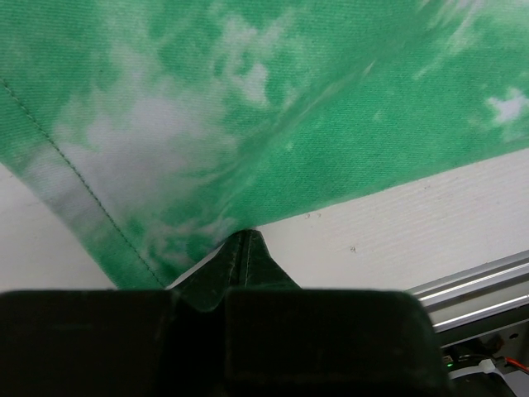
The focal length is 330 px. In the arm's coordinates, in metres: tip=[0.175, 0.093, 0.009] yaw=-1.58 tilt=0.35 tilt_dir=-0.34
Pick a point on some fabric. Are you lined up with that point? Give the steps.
Fabric: pixel (249, 99)
Where the gripper would land: (246, 238)
Error right in the picture ≈ 0.000 m
Error up in the picture ≈ 0.067 m
Picture right, in the arm's axes = (cos(yaw), sin(yaw)) = (cos(-1.58), sin(-1.58)) = (-0.009, -1.000)
Picture up, in the arm's axes = (-sin(yaw), cos(yaw)) = (1.000, -0.009)
Move = error right × picture right + error up × picture up = 0.000 × (-0.009, -1.000) + 0.067 × (1.000, -0.009) = (0.067, -0.001) m
Goal = tip + move = (0.175, 0.093) + (0.067, -0.001) = (0.242, 0.092) m
Length of the move = √(0.067² + (-0.001)²) = 0.067 m
Lined up (within 0.02 m)? 0.067 ≥ 0.02, so no
